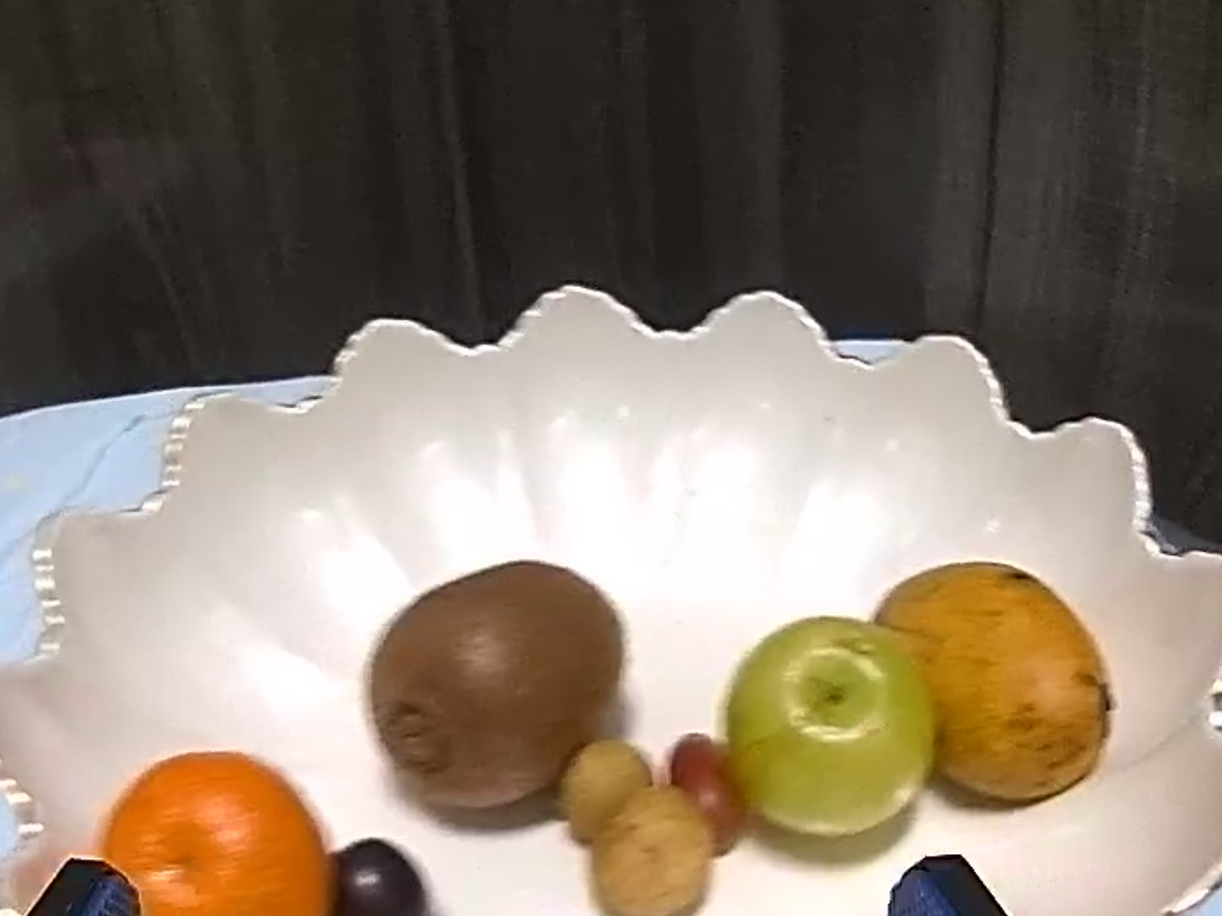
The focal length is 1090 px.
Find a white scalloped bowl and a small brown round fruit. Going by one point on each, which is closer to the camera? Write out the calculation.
White scalloped bowl: pixel (735, 475), depth ≈ 33.3 cm
Small brown round fruit: pixel (656, 848), depth ≈ 21.6 cm
Compare the depths: 21.6 < 33.3
Answer: small brown round fruit
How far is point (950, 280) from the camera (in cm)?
44.6
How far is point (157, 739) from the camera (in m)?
0.258
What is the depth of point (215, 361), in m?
0.650
